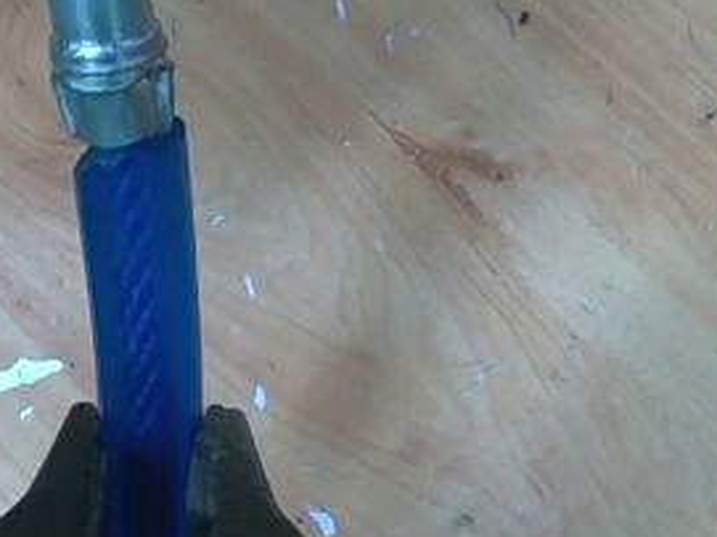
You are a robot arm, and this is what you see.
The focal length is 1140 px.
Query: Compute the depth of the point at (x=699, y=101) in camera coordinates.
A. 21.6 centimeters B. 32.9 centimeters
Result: A
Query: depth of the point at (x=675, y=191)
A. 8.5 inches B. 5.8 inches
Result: A
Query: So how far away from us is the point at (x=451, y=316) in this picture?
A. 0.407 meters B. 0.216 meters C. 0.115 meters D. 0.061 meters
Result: B
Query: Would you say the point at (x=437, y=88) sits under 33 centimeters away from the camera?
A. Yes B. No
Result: A
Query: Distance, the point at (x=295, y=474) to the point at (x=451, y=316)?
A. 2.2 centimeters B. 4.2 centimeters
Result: B
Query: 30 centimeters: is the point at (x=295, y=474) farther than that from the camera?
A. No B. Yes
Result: A
